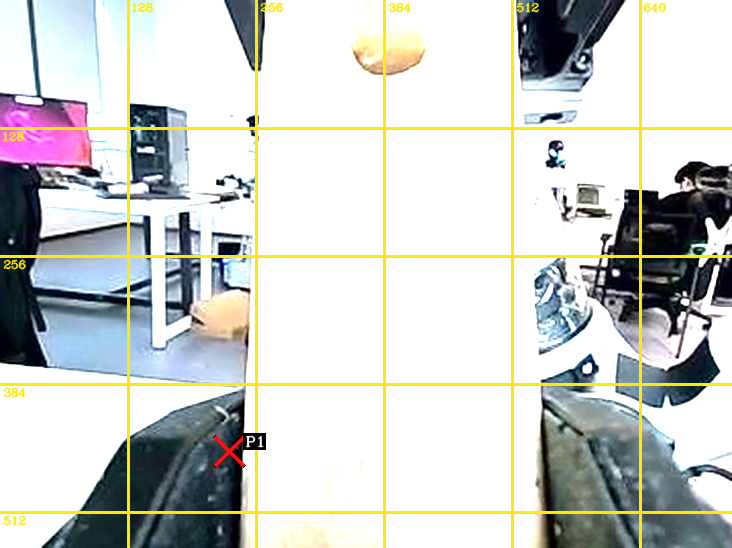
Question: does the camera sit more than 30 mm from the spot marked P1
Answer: Yes

